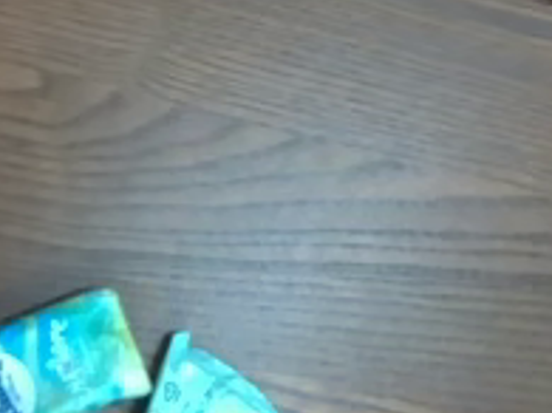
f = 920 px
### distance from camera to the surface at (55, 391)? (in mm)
Maybe 403mm.

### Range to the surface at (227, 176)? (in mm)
It's roughly 460mm from the lens.

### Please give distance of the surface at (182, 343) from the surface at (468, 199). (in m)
It's about 0.166m.

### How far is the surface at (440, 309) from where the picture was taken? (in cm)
That's 47.5cm.

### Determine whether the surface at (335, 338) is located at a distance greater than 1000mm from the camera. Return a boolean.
false

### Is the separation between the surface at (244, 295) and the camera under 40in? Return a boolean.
true

